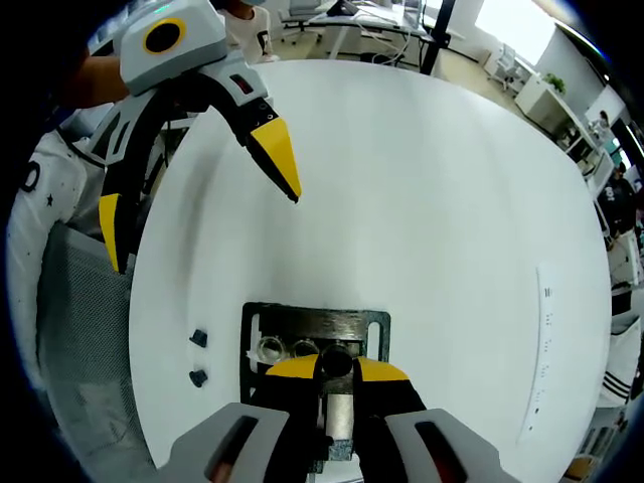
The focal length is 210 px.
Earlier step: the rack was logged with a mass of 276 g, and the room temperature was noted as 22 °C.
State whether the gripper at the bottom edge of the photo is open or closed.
It is nearly closed, with its yellow tips close together around a dark object.

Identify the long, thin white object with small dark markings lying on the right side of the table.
It looks like a white strip with small dark markings, possibly a ruler.

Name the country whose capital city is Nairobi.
Kenya

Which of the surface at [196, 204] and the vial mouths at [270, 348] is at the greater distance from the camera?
The surface at [196, 204].

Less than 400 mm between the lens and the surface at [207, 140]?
Yes.

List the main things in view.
White table, two grippers with yellow tips, dark rack, small dark pieces, white strip, office furniture, people

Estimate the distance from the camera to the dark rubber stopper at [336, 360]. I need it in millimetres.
110 mm.

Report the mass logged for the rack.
276 g

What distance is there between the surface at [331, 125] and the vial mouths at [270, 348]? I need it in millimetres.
275 mm.

